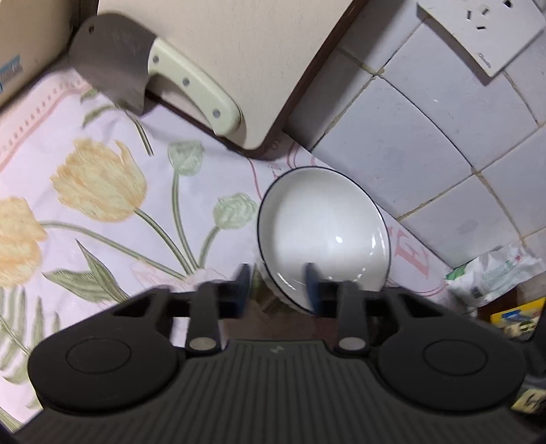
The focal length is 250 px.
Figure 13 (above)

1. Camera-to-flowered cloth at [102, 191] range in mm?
183 mm
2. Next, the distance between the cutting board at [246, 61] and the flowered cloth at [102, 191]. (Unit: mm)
163 mm
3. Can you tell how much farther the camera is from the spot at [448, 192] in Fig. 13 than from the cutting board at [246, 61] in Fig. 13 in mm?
67 mm
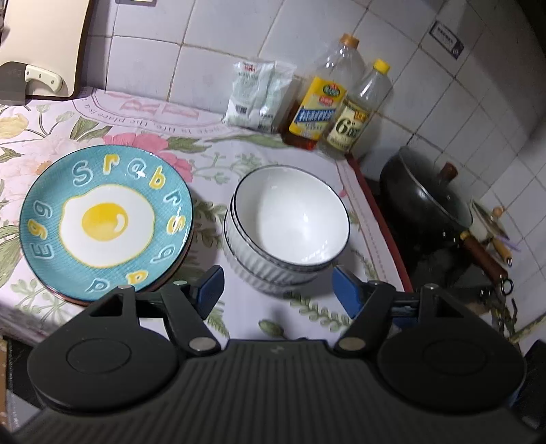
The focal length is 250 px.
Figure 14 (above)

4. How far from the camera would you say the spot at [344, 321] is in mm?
295 mm
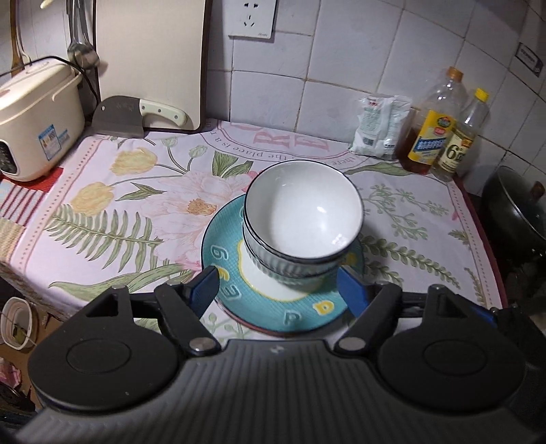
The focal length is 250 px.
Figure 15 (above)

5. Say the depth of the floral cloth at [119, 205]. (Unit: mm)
367 mm
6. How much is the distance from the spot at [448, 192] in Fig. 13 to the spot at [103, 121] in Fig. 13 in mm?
384 mm
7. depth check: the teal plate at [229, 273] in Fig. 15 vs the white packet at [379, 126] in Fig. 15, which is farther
The white packet
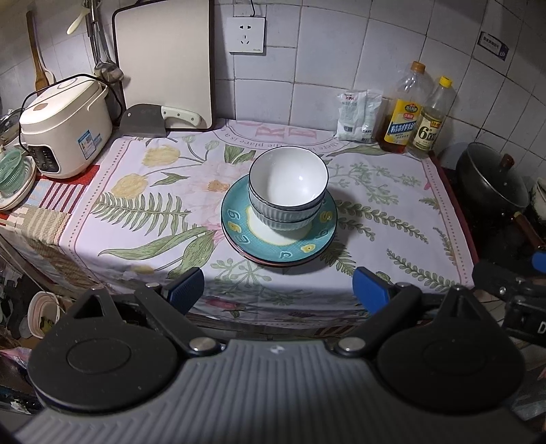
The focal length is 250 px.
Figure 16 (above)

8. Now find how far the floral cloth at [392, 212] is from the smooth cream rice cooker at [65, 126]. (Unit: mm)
763 mm
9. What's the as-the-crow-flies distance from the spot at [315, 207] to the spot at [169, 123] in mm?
482 mm
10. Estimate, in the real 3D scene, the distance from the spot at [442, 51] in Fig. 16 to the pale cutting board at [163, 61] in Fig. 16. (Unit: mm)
691 mm
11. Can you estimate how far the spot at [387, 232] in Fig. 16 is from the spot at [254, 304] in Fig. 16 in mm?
296 mm
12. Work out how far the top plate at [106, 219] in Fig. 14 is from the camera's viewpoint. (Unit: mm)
231 mm
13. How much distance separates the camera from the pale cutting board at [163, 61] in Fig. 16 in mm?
503 mm
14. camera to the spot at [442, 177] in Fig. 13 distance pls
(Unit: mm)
238 mm
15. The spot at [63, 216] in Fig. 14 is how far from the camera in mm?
206 mm
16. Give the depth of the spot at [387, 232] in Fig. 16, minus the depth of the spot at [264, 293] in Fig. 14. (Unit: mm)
192 mm
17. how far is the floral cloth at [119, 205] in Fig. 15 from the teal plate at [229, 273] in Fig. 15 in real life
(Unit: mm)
231 mm
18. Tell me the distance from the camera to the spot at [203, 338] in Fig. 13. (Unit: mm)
63 mm
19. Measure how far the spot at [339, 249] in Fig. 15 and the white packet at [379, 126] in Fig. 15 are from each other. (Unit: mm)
363 mm
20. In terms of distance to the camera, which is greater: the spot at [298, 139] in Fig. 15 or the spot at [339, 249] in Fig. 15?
The spot at [298, 139] in Fig. 15
